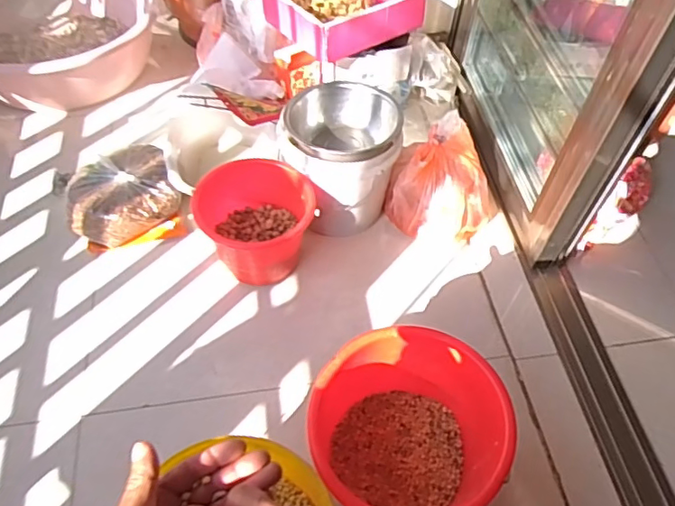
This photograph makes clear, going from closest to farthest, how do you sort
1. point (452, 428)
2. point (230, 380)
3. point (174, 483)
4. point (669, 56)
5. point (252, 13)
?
point (174, 483) → point (669, 56) → point (452, 428) → point (230, 380) → point (252, 13)

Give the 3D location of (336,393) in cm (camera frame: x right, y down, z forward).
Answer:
(-0.1, 20.5, 80.7)

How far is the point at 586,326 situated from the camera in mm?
1102

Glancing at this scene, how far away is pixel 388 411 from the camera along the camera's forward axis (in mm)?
934

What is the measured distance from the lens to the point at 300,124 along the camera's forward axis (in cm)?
111.2

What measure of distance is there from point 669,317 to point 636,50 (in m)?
0.590

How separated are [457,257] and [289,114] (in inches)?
18.13

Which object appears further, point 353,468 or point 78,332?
point 78,332

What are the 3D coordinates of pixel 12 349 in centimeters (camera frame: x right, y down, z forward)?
(-59.1, 17.8, 104.9)

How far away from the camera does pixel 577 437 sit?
38.22 inches

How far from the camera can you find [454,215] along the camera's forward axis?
3.822 ft

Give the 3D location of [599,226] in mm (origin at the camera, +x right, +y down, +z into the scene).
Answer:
(558, -55, 1163)

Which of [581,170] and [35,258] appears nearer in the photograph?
[581,170]

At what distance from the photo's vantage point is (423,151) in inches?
45.10

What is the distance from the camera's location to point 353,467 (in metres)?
0.883

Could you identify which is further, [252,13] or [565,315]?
[252,13]

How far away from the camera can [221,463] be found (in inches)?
17.62

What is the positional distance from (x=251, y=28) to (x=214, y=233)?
58.5 centimetres

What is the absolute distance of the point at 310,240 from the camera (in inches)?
45.64

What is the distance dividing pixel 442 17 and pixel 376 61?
0.928 feet

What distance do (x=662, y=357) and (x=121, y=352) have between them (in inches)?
41.32

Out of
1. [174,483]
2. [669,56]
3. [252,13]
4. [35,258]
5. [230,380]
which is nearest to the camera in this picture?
[174,483]

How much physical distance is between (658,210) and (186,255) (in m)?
1.092
